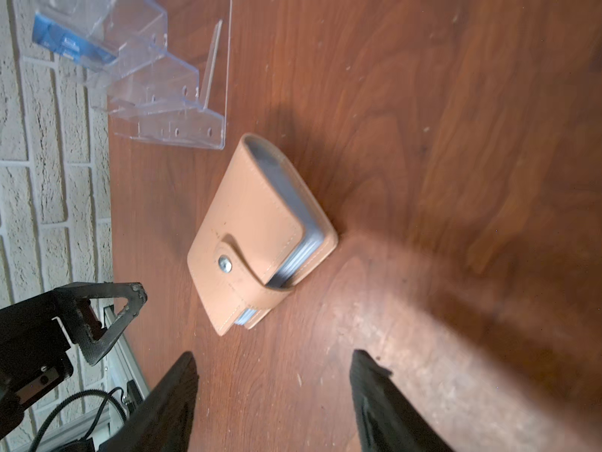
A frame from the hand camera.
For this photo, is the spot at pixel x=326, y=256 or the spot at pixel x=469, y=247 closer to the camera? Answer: the spot at pixel x=469, y=247
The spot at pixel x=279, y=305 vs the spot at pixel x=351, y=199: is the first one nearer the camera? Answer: no
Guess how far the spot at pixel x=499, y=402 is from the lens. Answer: 9.9 cm
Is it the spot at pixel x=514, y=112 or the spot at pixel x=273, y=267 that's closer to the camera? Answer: the spot at pixel x=514, y=112
